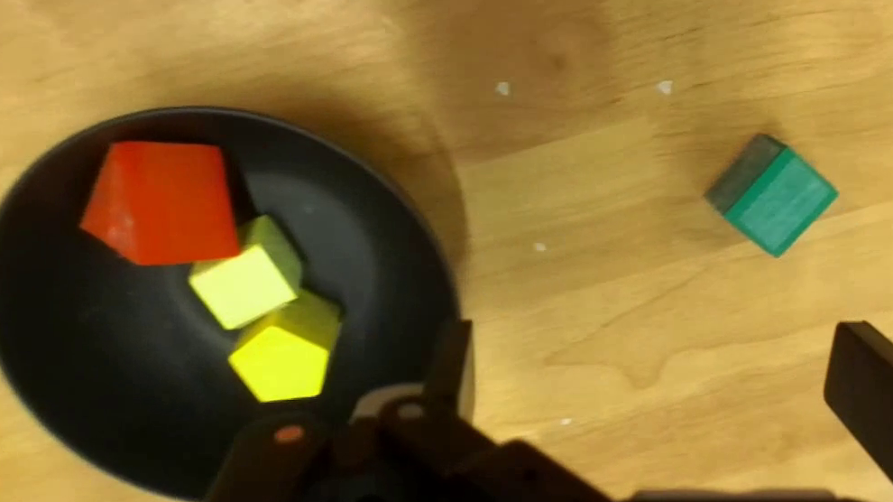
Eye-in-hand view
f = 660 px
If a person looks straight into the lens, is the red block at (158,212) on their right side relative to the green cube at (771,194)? Yes.
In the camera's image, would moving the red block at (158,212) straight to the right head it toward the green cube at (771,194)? Yes.
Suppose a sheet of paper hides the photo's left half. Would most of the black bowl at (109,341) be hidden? Yes.
